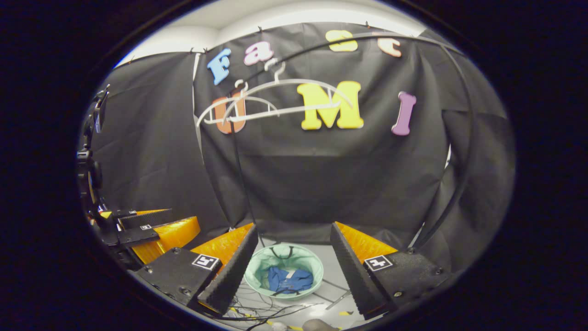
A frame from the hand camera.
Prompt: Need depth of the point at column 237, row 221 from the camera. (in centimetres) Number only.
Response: 114.3

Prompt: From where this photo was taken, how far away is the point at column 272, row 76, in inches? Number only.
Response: 28.6

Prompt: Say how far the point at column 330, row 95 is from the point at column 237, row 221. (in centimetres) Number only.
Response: 128.0

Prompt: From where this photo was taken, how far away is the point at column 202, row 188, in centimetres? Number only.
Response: 96.5

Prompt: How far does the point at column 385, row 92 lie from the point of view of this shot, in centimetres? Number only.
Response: 61.4

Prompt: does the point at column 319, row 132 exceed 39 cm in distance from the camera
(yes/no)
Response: yes

